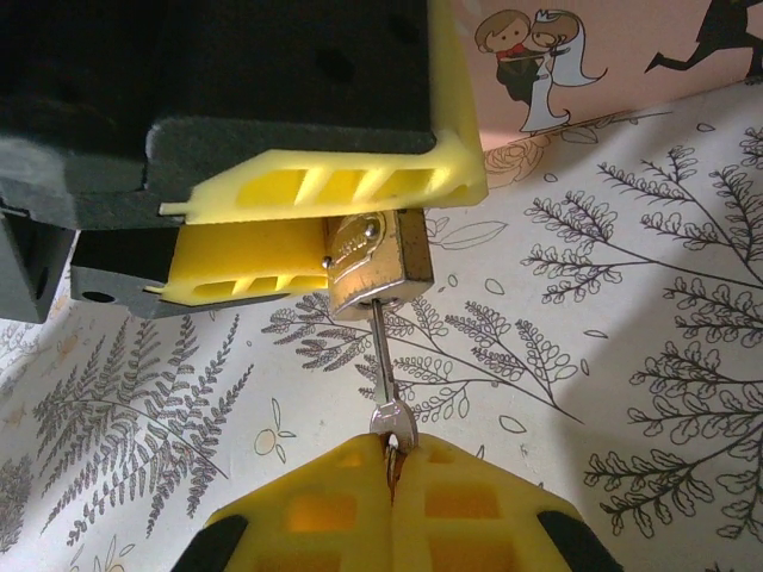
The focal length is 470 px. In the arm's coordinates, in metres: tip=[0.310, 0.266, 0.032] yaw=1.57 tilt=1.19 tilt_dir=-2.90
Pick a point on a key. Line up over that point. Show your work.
Key: pixel (383, 358)
Spot straight below the gripper: (432, 484)
Gap right in the picture ≈ 0.004 m
Gap up in the picture ≈ 0.018 m
Picture right, in the arm's axes = (cos(yaw), sin(yaw)) = (cos(1.57), sin(1.57)) = (0.001, 1.000)
Picture up, in the arm's axes = (-sin(yaw), cos(yaw)) = (-1.000, 0.001)
Move = gap right × picture right + gap up × picture up = 0.004 × (0.001, 1.000) + 0.018 × (-1.000, 0.001) = (-0.018, 0.004) m
Goal = tip + move = (0.310, 0.266) + (-0.018, 0.004) = (0.292, 0.270) m
Length of the move = √((-0.018)² + 0.004²) = 0.018 m
Lined up before the move (within 0.02 m)? 0.018 < 0.02, so yes
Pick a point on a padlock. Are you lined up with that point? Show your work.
Padlock: pixel (384, 265)
Spot straight below the gripper: (432, 484)
Gap right in the picture ≈ 0.014 m (as if seen from straight overhead; perspective puts the point's pixel left of the landing spot)
Gap up in the picture ≈ 0.029 m
Picture right, in the arm's axes = (cos(yaw), sin(yaw)) = (cos(1.57), sin(1.57)) = (0.001, 1.000)
Picture up, in the arm's axes = (-sin(yaw), cos(yaw)) = (-1.000, 0.001)
Move = gap right × picture right + gap up × picture up = 0.014 × (0.001, 1.000) + 0.029 × (-1.000, 0.001) = (-0.029, 0.014) m
Goal = tip + move = (0.310, 0.266) + (-0.029, 0.014) = (0.281, 0.280) m
Length of the move = √((-0.029)² + 0.014²) = 0.032 m
Lined up (within 0.02 m)? 0.032 ≥ 0.02, so no
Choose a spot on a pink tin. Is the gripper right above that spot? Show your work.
Pink tin: pixel (620, 72)
Spot straight below the gripper: (432, 484)
Gap right in the picture ≈ 0.072 m
Gap up in the picture ≈ 0.086 m
Picture right, in the arm's axes = (cos(yaw), sin(yaw)) = (cos(1.57), sin(1.57)) = (0.001, 1.000)
Picture up, in the arm's axes = (-sin(yaw), cos(yaw)) = (-1.000, 0.001)
Move = gap right × picture right + gap up × picture up = 0.072 × (0.001, 1.000) + 0.086 × (-1.000, 0.001) = (-0.086, 0.072) m
Goal = tip + move = (0.310, 0.266) + (-0.086, 0.072) = (0.224, 0.338) m
Length of the move = √((-0.086)² + 0.072²) = 0.112 m
Lined up (within 0.02 m)? 0.112 ≥ 0.02, so no
